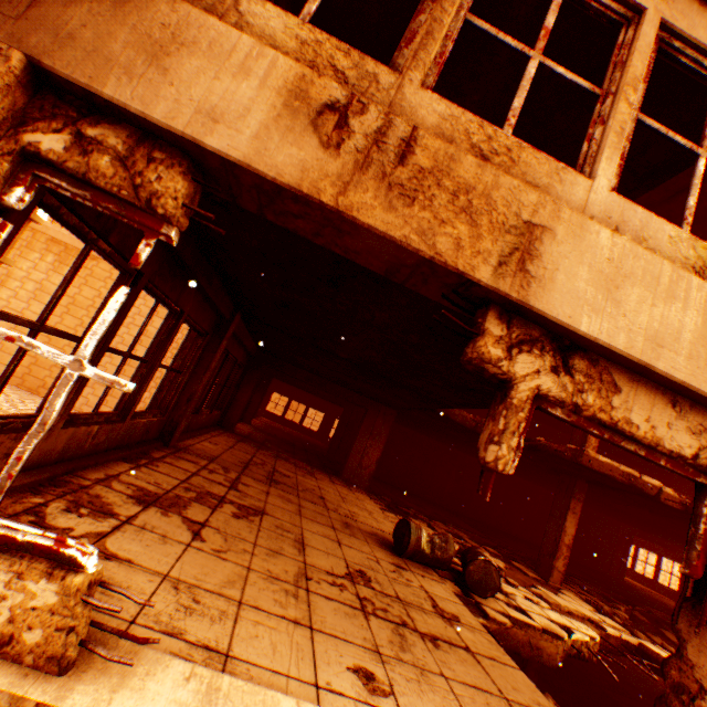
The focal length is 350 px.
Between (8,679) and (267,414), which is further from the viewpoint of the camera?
(267,414)

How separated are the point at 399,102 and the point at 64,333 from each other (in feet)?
9.71

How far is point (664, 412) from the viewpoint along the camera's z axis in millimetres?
2117

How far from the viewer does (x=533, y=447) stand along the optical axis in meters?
8.39

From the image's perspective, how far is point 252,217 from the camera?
2820 millimetres

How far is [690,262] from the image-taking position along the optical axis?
7.55ft

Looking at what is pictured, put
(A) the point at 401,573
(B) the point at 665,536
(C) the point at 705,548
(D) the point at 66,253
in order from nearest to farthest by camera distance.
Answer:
1. (C) the point at 705,548
2. (A) the point at 401,573
3. (B) the point at 665,536
4. (D) the point at 66,253

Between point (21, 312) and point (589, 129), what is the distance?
5657 cm

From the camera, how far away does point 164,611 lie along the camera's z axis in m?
2.13

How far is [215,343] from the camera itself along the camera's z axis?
633cm

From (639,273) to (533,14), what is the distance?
3052mm

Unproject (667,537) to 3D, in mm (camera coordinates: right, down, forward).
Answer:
(13905, 8138, 15641)

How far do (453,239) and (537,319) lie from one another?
2.17ft

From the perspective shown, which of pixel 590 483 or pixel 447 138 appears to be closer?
pixel 447 138

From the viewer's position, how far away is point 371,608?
130 inches

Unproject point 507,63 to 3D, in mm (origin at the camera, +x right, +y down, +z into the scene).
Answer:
(1668, -3139, 3826)

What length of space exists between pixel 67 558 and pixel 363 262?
2.05 m

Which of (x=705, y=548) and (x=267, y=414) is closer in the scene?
(x=705, y=548)

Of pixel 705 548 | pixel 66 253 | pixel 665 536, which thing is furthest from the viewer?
pixel 66 253

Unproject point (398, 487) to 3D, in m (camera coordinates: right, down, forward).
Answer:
(2.01, 6.02, 15.87)

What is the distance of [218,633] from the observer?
7.02ft

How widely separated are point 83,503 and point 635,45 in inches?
217

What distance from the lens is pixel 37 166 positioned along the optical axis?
5.74 feet
